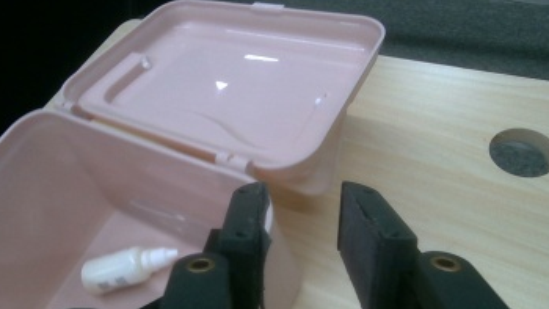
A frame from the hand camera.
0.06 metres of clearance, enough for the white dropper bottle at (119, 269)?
Yes.
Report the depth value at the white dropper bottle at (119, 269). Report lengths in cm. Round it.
28
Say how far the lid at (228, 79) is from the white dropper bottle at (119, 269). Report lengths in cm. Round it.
18
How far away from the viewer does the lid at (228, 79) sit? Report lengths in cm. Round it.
28
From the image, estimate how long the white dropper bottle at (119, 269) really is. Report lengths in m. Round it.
0.08
